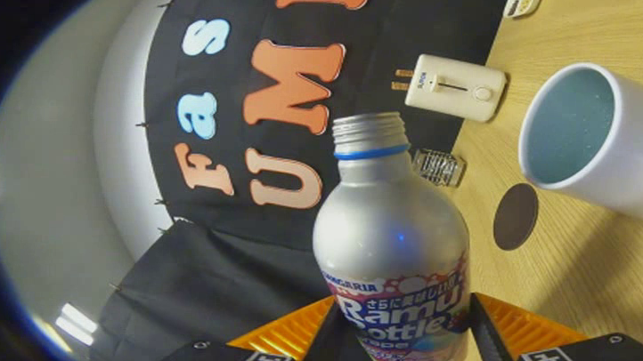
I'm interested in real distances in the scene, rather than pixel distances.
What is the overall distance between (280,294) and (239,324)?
0.28 meters

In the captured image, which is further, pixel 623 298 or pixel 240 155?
pixel 240 155

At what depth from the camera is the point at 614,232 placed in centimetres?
12.3

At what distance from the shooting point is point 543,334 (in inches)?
2.79

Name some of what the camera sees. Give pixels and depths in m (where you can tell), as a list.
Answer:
- cup [605,145]
- bottle [391,256]: 0.096 m

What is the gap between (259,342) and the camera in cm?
9.7

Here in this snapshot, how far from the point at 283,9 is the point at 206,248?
138.8 centimetres

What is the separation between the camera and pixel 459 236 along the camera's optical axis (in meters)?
0.10

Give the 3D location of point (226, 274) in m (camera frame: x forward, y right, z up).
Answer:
(1.413, -0.526, -0.541)

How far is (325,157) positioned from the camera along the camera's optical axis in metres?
1.08

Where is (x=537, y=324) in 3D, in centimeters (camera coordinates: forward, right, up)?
(8.0, 8.3, -6.8)

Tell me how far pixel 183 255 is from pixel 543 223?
1679 millimetres

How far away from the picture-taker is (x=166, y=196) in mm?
1583

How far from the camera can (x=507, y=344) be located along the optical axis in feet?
0.24

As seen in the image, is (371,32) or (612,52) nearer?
(612,52)

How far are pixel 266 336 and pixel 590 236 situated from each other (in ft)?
0.78

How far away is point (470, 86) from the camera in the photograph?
430mm

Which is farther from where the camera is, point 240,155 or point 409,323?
point 240,155
